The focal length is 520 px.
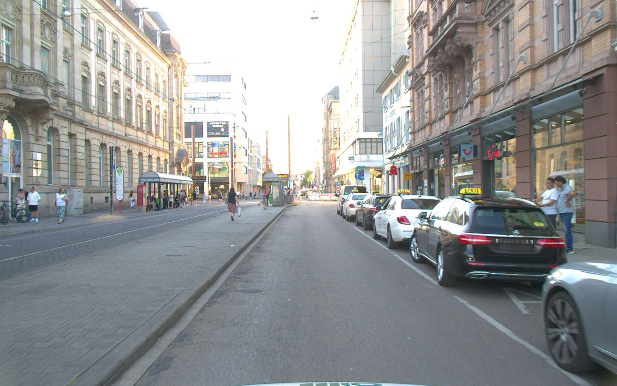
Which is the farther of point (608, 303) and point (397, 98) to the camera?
point (397, 98)

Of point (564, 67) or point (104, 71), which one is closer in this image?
point (564, 67)

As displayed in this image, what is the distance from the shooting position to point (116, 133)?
46.4m

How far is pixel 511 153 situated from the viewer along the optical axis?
18.4 m

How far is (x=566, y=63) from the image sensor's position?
1459cm

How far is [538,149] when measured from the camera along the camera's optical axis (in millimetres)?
15950

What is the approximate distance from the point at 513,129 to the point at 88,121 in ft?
110

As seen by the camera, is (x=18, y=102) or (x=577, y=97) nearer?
(x=577, y=97)

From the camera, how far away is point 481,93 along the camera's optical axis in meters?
20.8

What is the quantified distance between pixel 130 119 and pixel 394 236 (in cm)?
4290

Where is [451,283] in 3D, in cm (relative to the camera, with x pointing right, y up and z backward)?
(231, -150, -872)

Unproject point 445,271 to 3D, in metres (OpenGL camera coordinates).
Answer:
(2.25, -1.31, -8.83)

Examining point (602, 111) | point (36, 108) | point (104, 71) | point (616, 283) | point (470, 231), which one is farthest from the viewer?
point (104, 71)

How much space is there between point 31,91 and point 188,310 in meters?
26.4

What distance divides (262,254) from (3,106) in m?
20.6

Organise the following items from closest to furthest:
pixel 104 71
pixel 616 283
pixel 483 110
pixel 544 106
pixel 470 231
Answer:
1. pixel 616 283
2. pixel 470 231
3. pixel 544 106
4. pixel 483 110
5. pixel 104 71

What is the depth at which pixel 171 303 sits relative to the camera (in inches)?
260

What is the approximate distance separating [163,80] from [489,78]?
50.1m

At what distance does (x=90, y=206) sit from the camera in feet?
126

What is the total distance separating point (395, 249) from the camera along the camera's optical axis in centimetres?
1438

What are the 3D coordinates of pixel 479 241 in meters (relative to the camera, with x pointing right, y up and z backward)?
(2.53, -0.75, -7.89)

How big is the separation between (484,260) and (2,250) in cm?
1307

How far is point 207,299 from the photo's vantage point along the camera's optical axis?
24.8 ft
